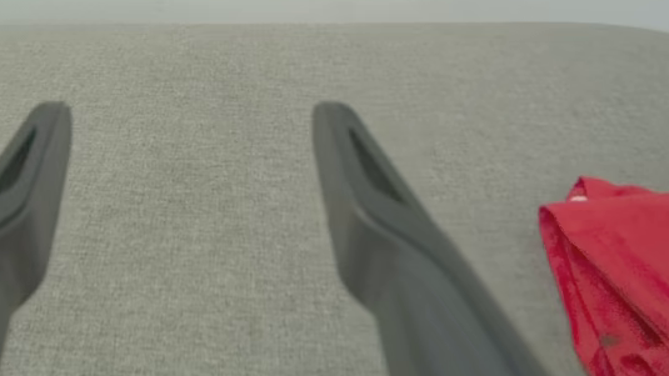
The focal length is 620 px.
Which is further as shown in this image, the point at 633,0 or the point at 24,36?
the point at 633,0

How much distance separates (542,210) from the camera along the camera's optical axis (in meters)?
0.317

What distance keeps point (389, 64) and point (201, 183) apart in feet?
0.588

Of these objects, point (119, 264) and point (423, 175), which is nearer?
point (119, 264)

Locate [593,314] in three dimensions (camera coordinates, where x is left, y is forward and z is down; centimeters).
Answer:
(-10.1, 28.3, 4.8)

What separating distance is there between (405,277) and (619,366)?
0.675 ft

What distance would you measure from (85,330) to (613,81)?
14.47 inches

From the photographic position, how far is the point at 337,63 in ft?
1.420

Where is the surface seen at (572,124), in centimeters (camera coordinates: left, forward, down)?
(-13.6, 39.4, -4.0)

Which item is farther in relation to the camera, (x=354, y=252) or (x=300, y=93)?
(x=300, y=93)

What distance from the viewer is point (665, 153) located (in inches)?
15.18

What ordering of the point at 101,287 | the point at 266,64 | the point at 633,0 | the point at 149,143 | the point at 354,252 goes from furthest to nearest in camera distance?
the point at 633,0 > the point at 266,64 > the point at 149,143 > the point at 101,287 > the point at 354,252

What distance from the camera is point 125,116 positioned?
357 millimetres

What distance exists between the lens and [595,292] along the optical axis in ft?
0.946

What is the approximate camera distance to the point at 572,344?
28.1cm

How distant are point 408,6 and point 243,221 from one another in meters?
0.435

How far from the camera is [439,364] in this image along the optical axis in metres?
0.074

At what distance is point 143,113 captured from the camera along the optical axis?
36.1cm

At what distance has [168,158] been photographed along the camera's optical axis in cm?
33.1

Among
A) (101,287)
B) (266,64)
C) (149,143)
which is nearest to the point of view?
(101,287)

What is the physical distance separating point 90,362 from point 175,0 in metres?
0.478

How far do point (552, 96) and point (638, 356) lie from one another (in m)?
0.203

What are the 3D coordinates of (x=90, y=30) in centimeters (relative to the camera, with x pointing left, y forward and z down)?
(19.4, 45.5, -12.6)
